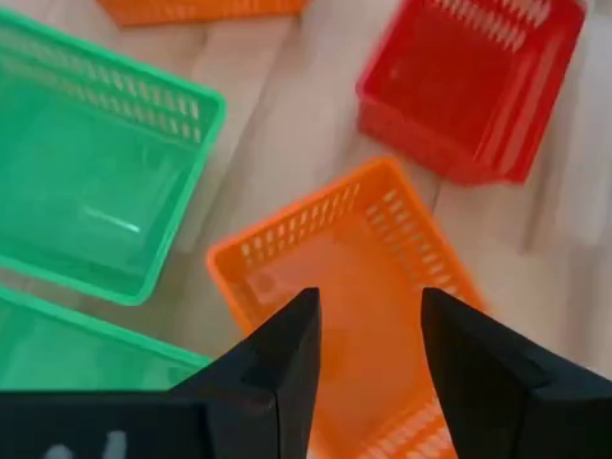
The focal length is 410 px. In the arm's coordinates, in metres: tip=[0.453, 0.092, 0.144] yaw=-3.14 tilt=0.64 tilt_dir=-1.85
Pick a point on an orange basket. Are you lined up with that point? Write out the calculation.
Orange basket: at (347, 300)
Going straight down, the gripper lands at: (307, 323)
Offset right in the picture ≈ 0.025 m
Offset up in the picture ≈ 0.015 m
Picture right, in the arm's axes = (cos(yaw), sin(yaw)) = (cos(-3.14), sin(-3.14)) = (-1.000, -0.002)
Picture up, in the arm's axes = (-sin(yaw), cos(yaw)) = (0.002, -1.000)
Move = offset right × picture right + offset up × picture up = 0.025 × (-1.000, -0.002) + 0.015 × (0.002, -1.000) = (-0.025, -0.015) m
New position = tip + move = (0.453, 0.092) + (-0.025, -0.015) = (0.428, 0.077) m
Length of the move = √((-0.025)² + (-0.015)²) = 0.029 m
Lined up (within 0.02 m)? 0.029 ≥ 0.02, so no
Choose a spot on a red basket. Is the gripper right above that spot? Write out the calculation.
Red basket: at (468, 83)
Going straight down, the gripper lands at: (307, 323)
Offset right in the picture ≈ 0.118 m
Offset up in the picture ≈ 0.180 m
Picture right, in the arm's axes = (cos(yaw), sin(yaw)) = (cos(-3.14), sin(-3.14)) = (-1.000, -0.002)
Picture up, in the arm's axes = (-sin(yaw), cos(yaw)) = (0.002, -1.000)
Move = offset right × picture right + offset up × picture up = 0.118 × (-1.000, -0.002) + 0.180 × (0.002, -1.000) = (-0.118, -0.180) m
New position = tip + move = (0.453, 0.092) + (-0.118, -0.180) = (0.335, -0.088) m
Length of the move = √((-0.118)² + (-0.180)²) = 0.215 m
Lined up (within 0.02 m)? 0.215 ≥ 0.02, so no
